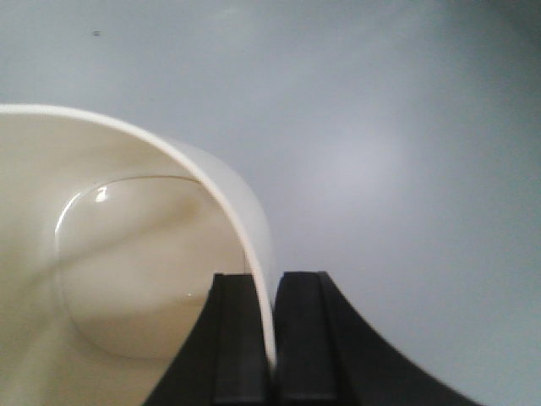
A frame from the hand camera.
Q1. Of the surface at x=295, y=298 and the surface at x=190, y=281, which has the smaller depth? Answer in a sentence.
A1. The nearer one is the surface at x=295, y=298.

Q2. Give the depth of the white bin @ x=126, y=279 relative to the camera. Tell me briefly.
A2. Somewhere near 17.3 centimeters.

Q3. So which is further, the surface at x=134, y=194 or the surface at x=314, y=359? Tell me briefly.
A3. Farther: the surface at x=134, y=194

Q4. From the white bin @ x=126, y=279, how far is the surface at x=374, y=363? Tell me briefly.
A4. About 12.5 centimeters apart.

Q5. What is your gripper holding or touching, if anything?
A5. My gripper's dark fingers are on either side of the rim of a white, round container.

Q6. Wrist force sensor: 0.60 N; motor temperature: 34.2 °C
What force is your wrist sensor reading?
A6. My wrist force sensor reads 0.60 N.

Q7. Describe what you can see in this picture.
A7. A pale, round, open container is at the left with two black gripper fingers at its rim, above a blurry, shiny grey surface with a small dark speck on it.

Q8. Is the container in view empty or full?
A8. The part of the container that can be seen looks empty.

